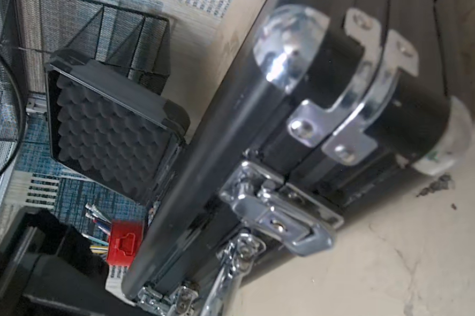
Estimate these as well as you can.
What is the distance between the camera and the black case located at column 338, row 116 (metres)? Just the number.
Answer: 0.104
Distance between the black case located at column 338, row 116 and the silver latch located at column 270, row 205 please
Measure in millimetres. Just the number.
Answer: 49
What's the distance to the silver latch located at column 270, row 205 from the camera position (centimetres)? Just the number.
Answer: 13.9
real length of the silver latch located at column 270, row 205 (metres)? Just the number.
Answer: 0.050
